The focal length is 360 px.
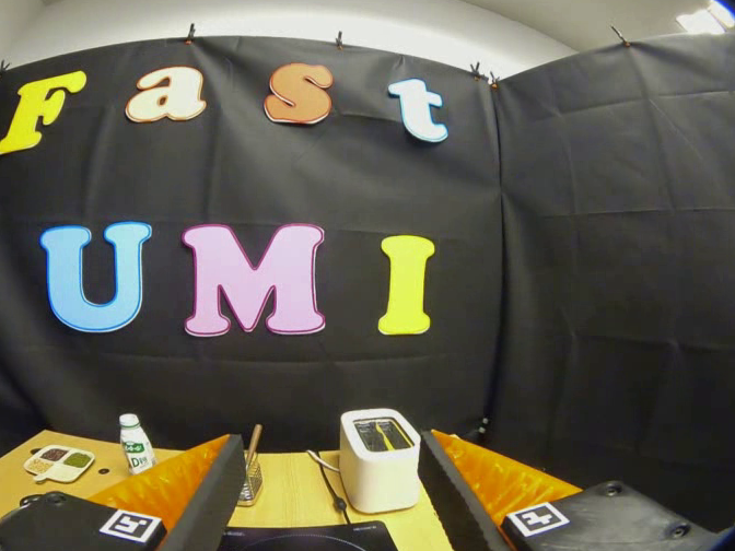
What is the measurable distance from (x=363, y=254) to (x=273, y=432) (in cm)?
62.1

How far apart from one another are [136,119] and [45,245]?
1.584ft

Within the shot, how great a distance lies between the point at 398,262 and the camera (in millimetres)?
1002

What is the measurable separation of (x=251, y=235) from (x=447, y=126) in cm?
83.6

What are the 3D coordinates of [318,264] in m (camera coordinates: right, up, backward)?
(-0.129, 0.035, -0.928)

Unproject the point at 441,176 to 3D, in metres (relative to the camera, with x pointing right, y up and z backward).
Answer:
(0.250, 0.370, -1.107)

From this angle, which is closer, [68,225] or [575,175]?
[68,225]

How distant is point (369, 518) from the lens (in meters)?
0.49

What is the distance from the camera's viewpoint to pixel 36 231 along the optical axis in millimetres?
632

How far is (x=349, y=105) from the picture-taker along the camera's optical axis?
1.03 m

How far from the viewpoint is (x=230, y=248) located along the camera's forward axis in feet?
2.78

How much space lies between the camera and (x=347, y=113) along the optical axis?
1.02 m

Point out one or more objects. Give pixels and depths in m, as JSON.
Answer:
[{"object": "compartment dish", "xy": [59, 461], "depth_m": 0.452}, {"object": "white toaster", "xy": [381, 444], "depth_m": 0.560}, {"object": "small bottle", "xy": [133, 442], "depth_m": 0.482}]

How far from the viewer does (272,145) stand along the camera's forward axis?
91.7cm

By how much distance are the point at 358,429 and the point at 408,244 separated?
0.60 meters

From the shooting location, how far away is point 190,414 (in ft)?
2.59

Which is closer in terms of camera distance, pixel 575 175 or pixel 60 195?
pixel 60 195
